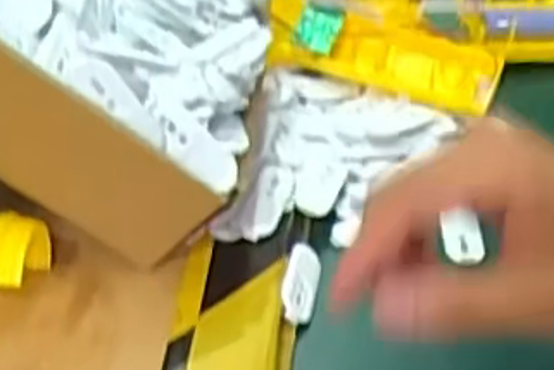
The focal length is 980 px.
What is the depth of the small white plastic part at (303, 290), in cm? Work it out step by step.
Edges: (308, 244), (291, 326)
Physical size ≈ 4.0 cm
Size in pixels = √((308 - 291)² + (326 - 244)²) = 84 px
Depth = focal length × physical size / size in pixels = 980 × 4.0 / 84 = 46.7 cm
